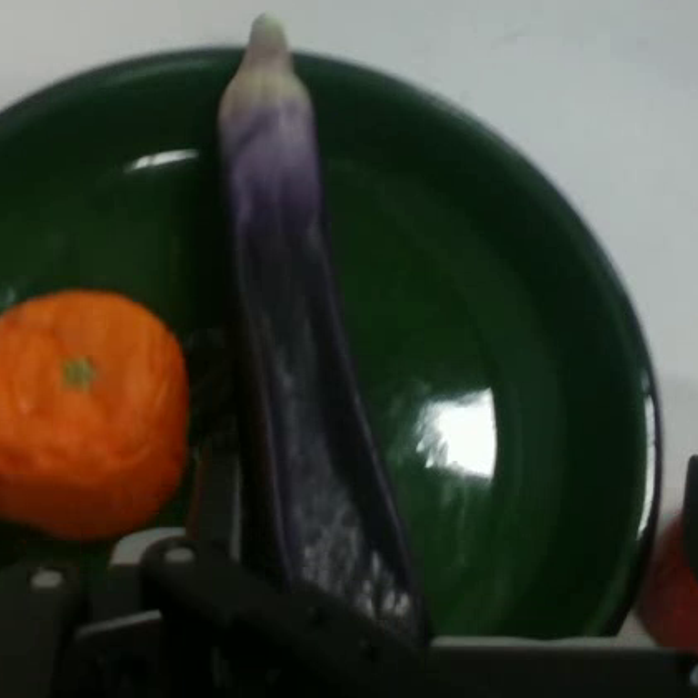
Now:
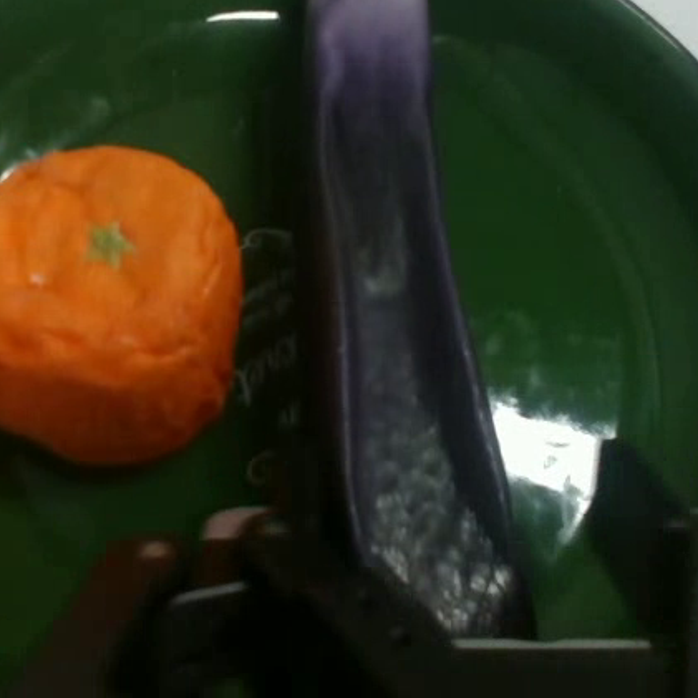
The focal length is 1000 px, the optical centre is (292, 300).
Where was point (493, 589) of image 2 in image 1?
[398, 609]
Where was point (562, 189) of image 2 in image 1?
[440, 275]
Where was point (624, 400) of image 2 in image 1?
[499, 445]
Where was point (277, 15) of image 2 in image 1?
[198, 152]
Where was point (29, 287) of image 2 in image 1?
[19, 414]
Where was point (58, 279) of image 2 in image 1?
[41, 405]
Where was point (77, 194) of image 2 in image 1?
[49, 335]
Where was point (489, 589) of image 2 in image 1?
[392, 612]
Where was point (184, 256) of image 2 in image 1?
[138, 376]
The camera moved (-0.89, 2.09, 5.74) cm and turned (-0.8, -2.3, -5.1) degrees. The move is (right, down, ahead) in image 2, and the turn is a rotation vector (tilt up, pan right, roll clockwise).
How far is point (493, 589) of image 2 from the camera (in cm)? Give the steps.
Same point in image 1: (398, 609)
Lens distortion: small
Without the rotation = (398, 609) rotated by (0.8, 2.3, 5.1) degrees = (411, 605)
Shift in x = 411 - 493 = -82 px
Pixels from centre = 411 - 292 = 119 px
Depth = (focal length * move right - pixels from centre * move ahead) / shift = (1000 * (-0.89) - 119 * 5.74) / (-82) = (-890 - 683.06) / (-82) = -1573.06 / (-82) = 19.2 cm
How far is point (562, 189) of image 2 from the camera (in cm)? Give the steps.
Same point in image 1: (440, 275)
Lens distortion: small
Without the rotation = (440, 275) rotated by (0.8, 2.3, 5.1) degrees = (484, 276)
Shift in y = 276 - 189 = 87 px
Pixels from centre = 276 - 300 = -24 px
Depth = (focal length * move down - pixels from centre * move ahead) / shift = (1000 * 2.09 - (-24) * 5.74) / 87 = (2090 - (-137.76)) / 87 = 2227.76 / 87 = 25.6 cm
